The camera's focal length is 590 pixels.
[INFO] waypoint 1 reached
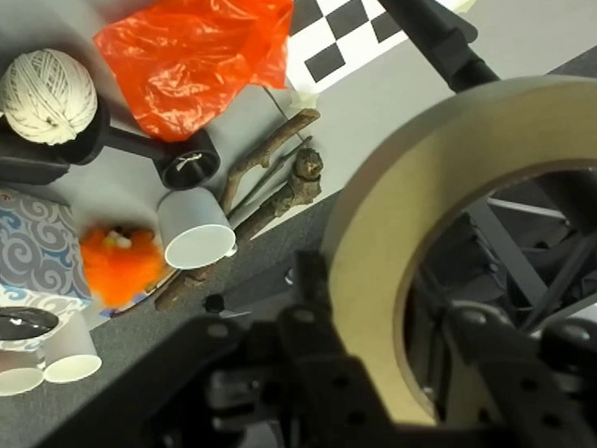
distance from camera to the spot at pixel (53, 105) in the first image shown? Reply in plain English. Seen from the camera, the spot at pixel (53, 105) in the first image shown lies at a depth of 48.1 cm.
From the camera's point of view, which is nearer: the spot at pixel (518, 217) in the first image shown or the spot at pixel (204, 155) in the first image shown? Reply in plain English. The spot at pixel (518, 217) in the first image shown and the spot at pixel (204, 155) in the first image shown differ in depth, and the closer of them is the spot at pixel (204, 155) in the first image shown.
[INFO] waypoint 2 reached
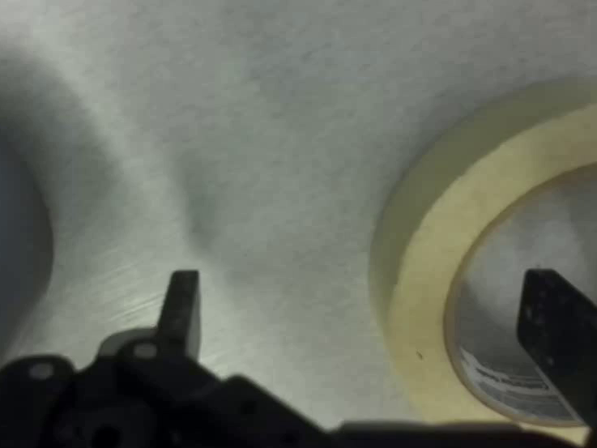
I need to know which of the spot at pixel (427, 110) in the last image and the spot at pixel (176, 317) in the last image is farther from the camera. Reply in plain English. Comparing how far the spot at pixel (427, 110) in the last image and the spot at pixel (176, 317) in the last image are from the camera, the farther is the spot at pixel (427, 110) in the last image.
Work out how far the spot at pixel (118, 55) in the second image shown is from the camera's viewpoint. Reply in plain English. Seen from the camera, the spot at pixel (118, 55) in the second image shown lies at a depth of 14.6 cm.
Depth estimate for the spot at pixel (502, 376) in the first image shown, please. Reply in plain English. Looking through the camera, the spot at pixel (502, 376) in the first image shown is about 10.2 cm away.
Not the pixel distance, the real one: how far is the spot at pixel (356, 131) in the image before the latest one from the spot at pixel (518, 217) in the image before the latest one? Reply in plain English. The distance from the spot at pixel (356, 131) in the image before the latest one to the spot at pixel (518, 217) in the image before the latest one is 193.7 cm.
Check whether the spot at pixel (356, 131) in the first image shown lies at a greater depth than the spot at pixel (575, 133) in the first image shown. yes
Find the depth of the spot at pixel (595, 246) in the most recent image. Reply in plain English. The z-distance from the camera to the spot at pixel (595, 246) in the most recent image is 18.6 cm.
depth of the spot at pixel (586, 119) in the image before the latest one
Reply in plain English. The spot at pixel (586, 119) in the image before the latest one is at a depth of 14.4 cm.
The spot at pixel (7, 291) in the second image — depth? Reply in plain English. From where the picture was taken, the spot at pixel (7, 291) in the second image is about 13.1 cm away.
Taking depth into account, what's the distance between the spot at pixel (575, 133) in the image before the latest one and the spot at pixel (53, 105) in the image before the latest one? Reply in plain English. The distance separating the spot at pixel (575, 133) in the image before the latest one and the spot at pixel (53, 105) in the image before the latest one is roughly 43.8 cm.
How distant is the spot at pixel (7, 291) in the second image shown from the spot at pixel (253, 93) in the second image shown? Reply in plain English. The estimated distance from the spot at pixel (7, 291) in the second image shown to the spot at pixel (253, 93) in the second image shown is 7.8 cm.
